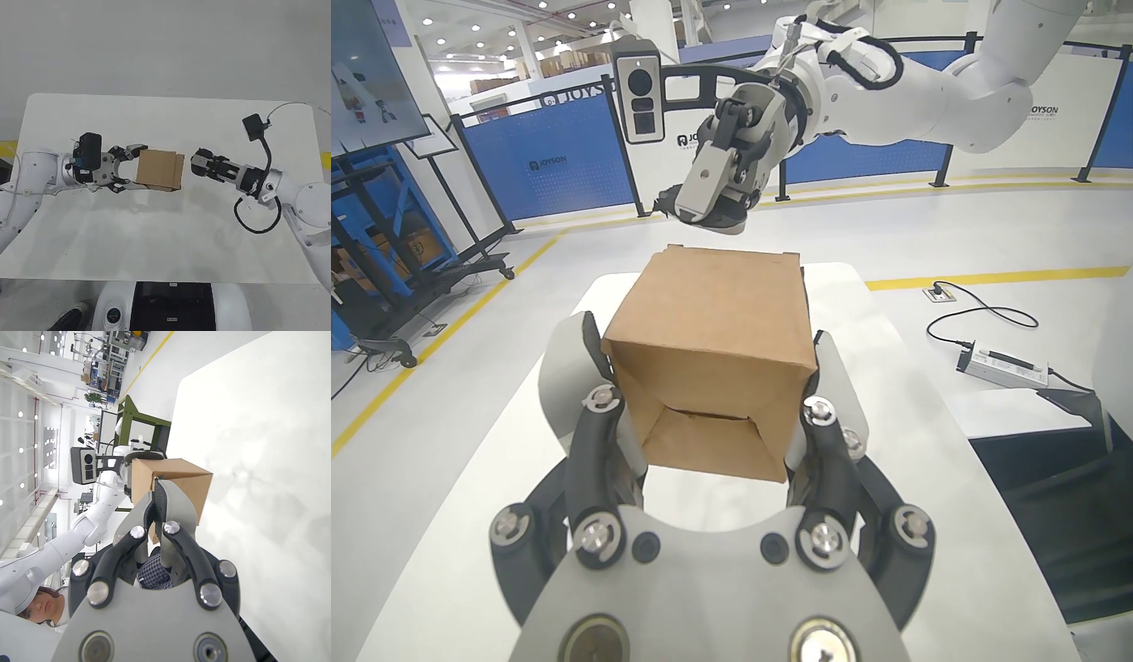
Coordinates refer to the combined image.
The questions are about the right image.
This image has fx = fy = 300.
the brown cardboard carton @ [714, 301] real width - 7.5 cm
the brown cardboard carton @ [714, 301] distance from lens - 12.6 cm
length of the brown cardboard carton @ [714, 301] - 10.8 cm
